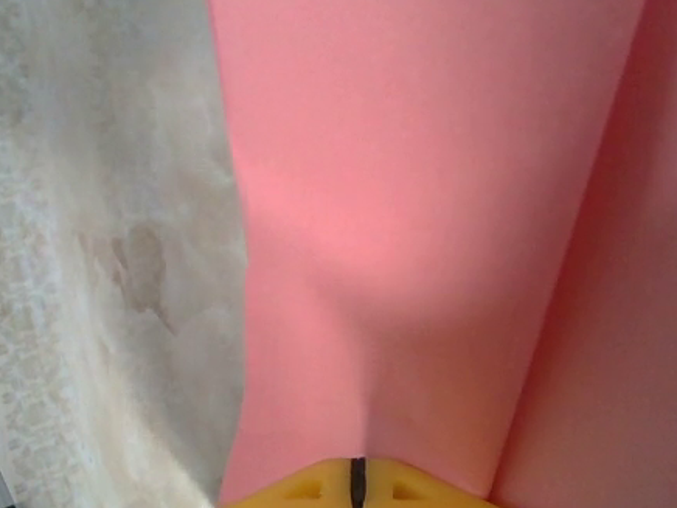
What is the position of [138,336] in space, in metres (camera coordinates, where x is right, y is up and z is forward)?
(-0.058, -0.024, 0.179)

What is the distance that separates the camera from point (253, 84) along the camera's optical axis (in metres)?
0.102

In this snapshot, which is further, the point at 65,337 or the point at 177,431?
the point at 65,337

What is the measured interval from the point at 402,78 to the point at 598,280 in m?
0.033

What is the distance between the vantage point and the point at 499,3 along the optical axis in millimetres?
63

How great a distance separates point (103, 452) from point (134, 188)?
125 millimetres

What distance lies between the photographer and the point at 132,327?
182 millimetres

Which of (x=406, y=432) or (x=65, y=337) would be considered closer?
(x=406, y=432)

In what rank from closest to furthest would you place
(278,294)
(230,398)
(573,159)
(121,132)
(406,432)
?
(573,159)
(406,432)
(278,294)
(230,398)
(121,132)

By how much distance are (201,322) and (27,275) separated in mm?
197

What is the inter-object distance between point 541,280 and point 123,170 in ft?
0.425

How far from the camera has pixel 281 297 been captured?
0.350 feet

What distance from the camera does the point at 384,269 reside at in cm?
8.4

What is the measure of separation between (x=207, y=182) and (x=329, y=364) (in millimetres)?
51

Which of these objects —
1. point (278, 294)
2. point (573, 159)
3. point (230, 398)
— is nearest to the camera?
point (573, 159)

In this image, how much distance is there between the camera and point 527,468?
73mm

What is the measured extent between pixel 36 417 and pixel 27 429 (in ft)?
0.143

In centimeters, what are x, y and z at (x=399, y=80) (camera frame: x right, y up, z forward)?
(0.8, 2.1, 7.6)

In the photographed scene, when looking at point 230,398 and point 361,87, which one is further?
point 230,398

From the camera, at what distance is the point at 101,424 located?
0.758ft

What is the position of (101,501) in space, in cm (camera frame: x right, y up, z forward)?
(-9.7, -10.2, 25.2)

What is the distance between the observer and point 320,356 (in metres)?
0.099

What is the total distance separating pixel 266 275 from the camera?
0.362 feet
